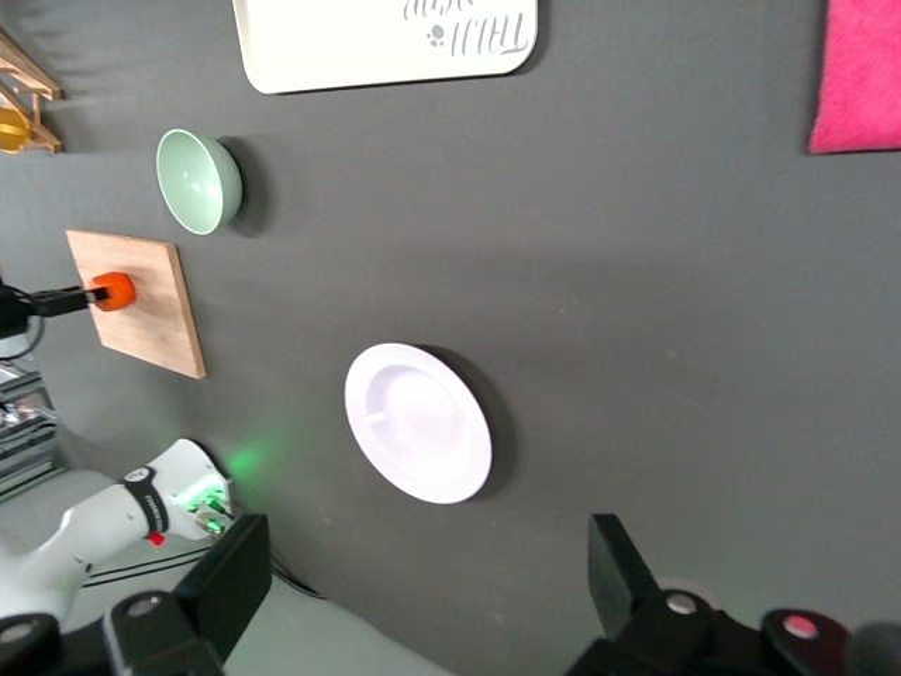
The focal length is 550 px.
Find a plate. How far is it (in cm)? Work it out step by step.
Location: (414, 416)
Edge pixels: (355, 360), (480, 485)
Span in pixels = sqrt((480 - 355)**2 + (485 - 360)**2) = 177 px
Physical span ~ 22.0 cm
Depth = focal length * physical span / span in pixels = 550 * 22.0 / 177 = 68.4 cm
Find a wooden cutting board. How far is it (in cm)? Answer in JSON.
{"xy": [155, 330], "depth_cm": 98.5}
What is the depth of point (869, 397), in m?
0.431
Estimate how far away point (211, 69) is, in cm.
69.3
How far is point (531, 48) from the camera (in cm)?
47.2
